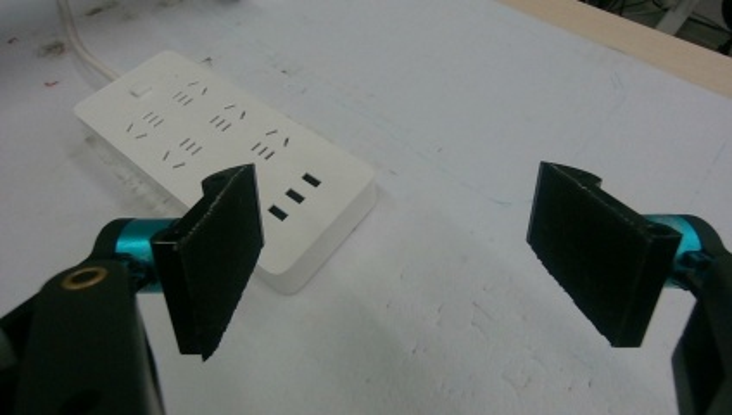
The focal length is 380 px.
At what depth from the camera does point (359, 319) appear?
0.204 metres

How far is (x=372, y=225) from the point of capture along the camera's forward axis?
235mm

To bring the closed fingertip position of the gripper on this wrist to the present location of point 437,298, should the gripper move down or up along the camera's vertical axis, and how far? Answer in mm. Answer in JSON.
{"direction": "down", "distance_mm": 44}

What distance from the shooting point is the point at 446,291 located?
210 mm

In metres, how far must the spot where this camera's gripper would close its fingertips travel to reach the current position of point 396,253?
0.114

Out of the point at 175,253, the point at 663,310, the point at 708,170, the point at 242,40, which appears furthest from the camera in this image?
the point at 242,40

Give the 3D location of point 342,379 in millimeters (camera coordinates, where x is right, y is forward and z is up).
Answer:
(-11, 188, -87)

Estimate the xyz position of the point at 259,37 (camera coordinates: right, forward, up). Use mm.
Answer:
(-99, 351, 159)

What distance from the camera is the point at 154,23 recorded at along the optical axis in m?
0.372

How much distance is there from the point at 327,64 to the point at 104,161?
7.45 inches

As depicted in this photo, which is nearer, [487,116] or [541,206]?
[541,206]

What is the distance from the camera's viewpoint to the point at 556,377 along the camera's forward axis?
7.24 inches

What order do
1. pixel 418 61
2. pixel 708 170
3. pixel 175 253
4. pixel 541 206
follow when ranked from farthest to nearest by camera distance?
pixel 418 61 > pixel 708 170 > pixel 541 206 > pixel 175 253

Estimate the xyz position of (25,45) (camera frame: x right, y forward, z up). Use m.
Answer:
(-0.329, 0.361, 0.155)

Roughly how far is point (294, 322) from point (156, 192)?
138 millimetres

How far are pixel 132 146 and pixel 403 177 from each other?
179mm

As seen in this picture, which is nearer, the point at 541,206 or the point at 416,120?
the point at 541,206

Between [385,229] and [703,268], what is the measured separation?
169mm

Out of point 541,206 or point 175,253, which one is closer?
point 175,253

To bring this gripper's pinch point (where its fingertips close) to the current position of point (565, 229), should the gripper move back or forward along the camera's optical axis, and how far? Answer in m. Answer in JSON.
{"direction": "back", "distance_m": 0.018}

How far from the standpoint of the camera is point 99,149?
0.924 feet

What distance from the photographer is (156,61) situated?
0.949ft

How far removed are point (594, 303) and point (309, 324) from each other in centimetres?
15.0

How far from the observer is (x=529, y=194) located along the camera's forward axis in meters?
0.242

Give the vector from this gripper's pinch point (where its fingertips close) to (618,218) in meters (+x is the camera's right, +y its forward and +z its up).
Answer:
(0.044, -0.035, 0.004)

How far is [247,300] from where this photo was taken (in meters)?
0.213

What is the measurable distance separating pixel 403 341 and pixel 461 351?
0.030 meters
